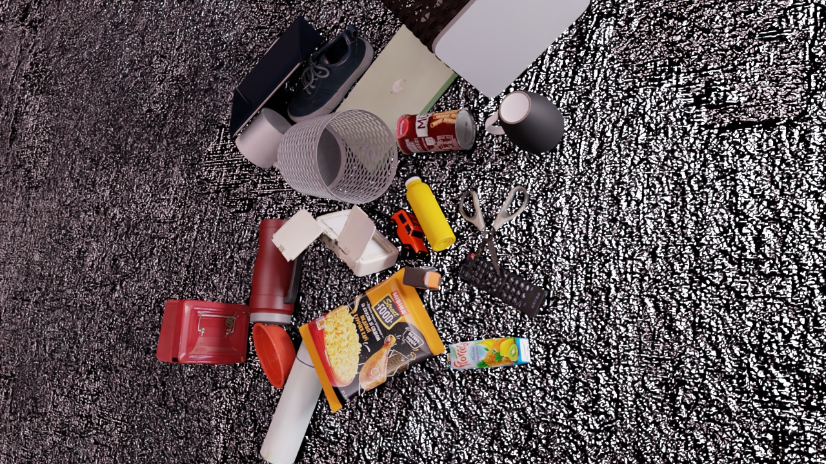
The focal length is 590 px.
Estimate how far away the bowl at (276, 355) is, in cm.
112.2
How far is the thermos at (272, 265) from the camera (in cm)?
115.5
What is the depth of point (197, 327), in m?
1.15
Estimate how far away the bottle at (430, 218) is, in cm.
101.3
